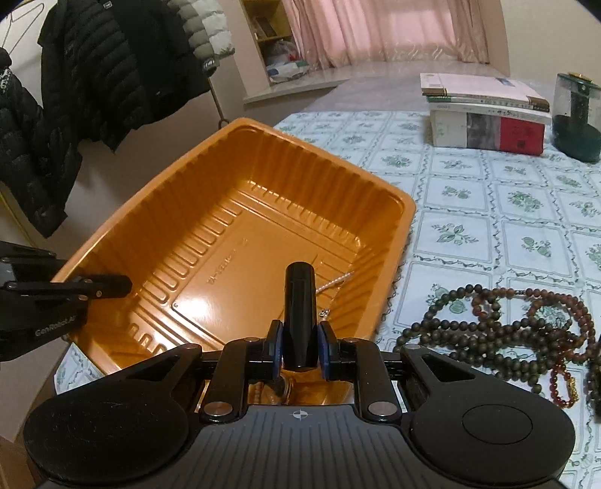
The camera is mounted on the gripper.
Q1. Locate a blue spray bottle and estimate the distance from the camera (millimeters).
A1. No blue spray bottle in view, so I can't say.

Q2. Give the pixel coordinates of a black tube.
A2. [299, 301]

